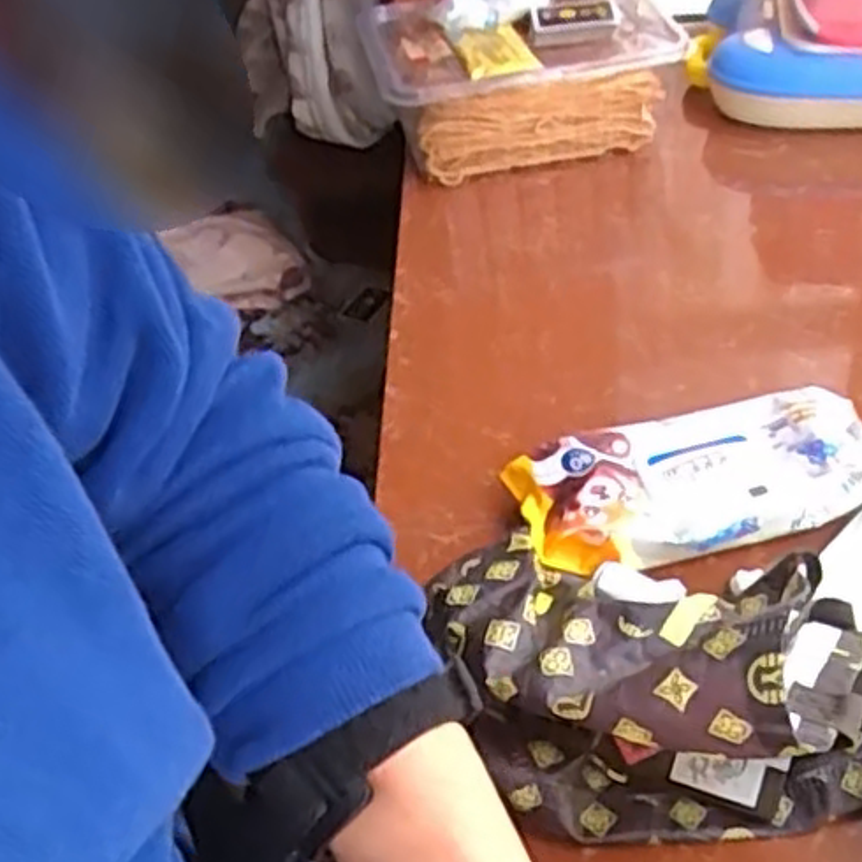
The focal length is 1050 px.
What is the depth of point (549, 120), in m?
1.137
